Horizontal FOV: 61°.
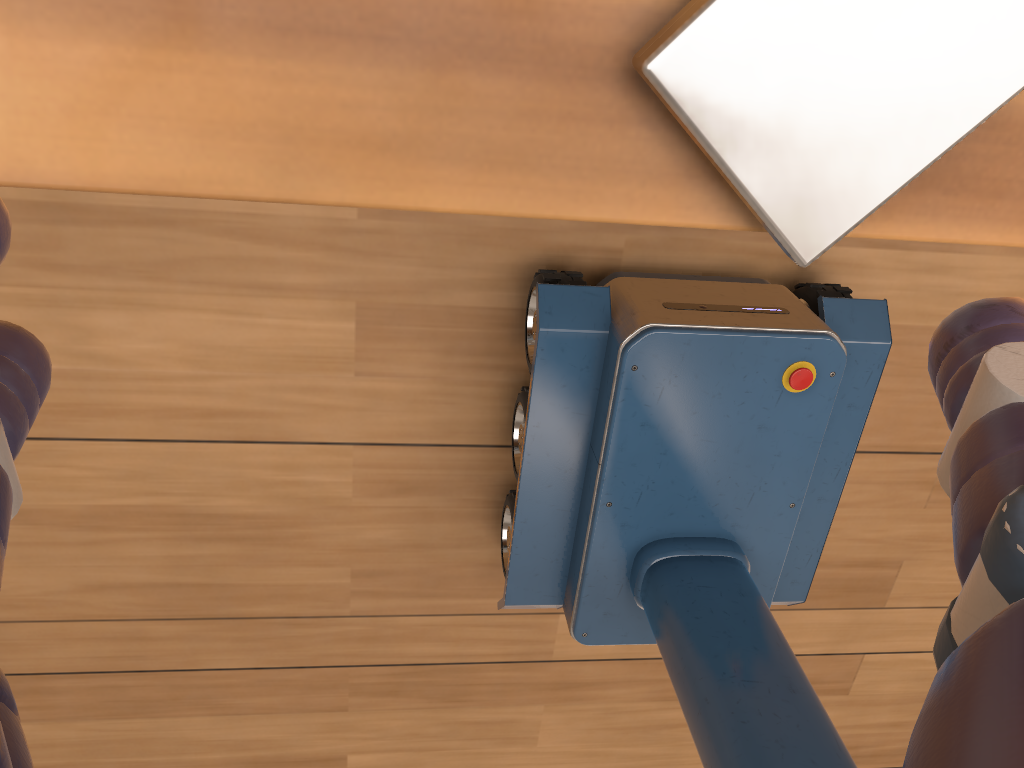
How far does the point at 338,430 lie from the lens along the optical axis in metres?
1.434

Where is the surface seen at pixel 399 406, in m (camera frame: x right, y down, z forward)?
(-0.185, 0.037, 1.427)

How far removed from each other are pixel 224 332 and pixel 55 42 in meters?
1.200

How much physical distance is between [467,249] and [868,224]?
43.82 inches

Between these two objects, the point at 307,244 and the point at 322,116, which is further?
the point at 307,244

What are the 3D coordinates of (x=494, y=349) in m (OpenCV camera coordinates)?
(-0.028, -0.056, 1.397)

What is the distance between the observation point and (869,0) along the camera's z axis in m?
0.180

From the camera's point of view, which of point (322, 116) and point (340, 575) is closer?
point (322, 116)

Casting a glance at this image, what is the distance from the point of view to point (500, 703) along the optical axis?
1807 millimetres

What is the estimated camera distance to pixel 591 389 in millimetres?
1224

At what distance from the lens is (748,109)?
7.42 inches

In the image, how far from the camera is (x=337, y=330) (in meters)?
1.346

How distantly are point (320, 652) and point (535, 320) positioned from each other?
0.828 meters

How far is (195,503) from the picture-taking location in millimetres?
1468

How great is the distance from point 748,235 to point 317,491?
0.829 metres

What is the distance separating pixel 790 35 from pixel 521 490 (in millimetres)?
1134

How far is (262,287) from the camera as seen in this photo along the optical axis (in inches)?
51.01

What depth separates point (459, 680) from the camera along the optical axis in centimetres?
175.8

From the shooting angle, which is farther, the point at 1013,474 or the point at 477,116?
the point at 477,116

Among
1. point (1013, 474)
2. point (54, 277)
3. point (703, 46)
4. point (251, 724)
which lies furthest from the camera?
point (251, 724)

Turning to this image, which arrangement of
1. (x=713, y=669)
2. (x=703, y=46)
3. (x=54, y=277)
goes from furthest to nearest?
(x=54, y=277) > (x=713, y=669) > (x=703, y=46)

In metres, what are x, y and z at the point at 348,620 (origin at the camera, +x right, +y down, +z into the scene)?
(-0.310, 0.448, 1.641)

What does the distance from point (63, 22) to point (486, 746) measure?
1.898 m
